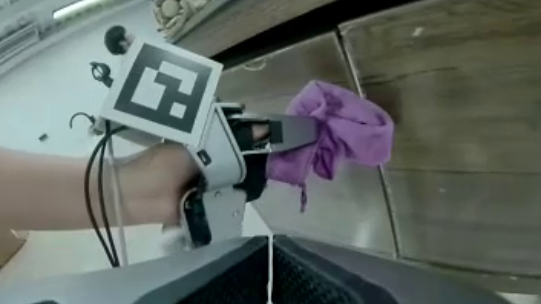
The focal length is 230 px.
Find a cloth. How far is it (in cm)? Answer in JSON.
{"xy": [339, 129], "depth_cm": 22.9}
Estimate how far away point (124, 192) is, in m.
0.15
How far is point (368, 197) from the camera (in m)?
0.34
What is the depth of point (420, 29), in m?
0.18
